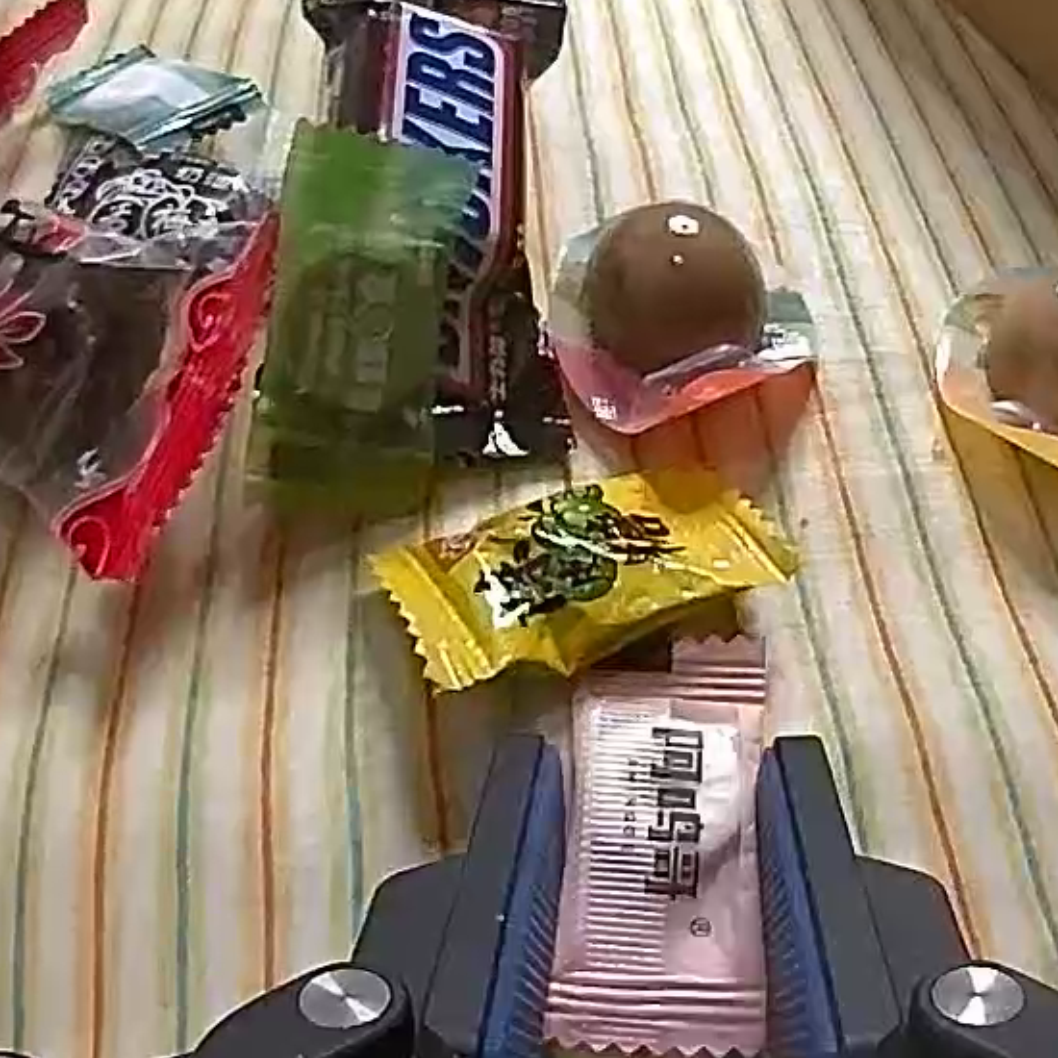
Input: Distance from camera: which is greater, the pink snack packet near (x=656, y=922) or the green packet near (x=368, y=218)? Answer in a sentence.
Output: Ranking the pink snack packet near (x=656, y=922) and the green packet near (x=368, y=218) by depth, the farther comes out as the green packet.
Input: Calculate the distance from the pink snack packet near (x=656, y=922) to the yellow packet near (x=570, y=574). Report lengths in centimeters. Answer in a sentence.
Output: The Euclidean distance from the pink snack packet near (x=656, y=922) to the yellow packet near (x=570, y=574) measures 4.1 centimeters.
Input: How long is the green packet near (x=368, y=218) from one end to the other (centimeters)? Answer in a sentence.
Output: The actual length of the green packet near (x=368, y=218) is close to 4.4 centimeters.
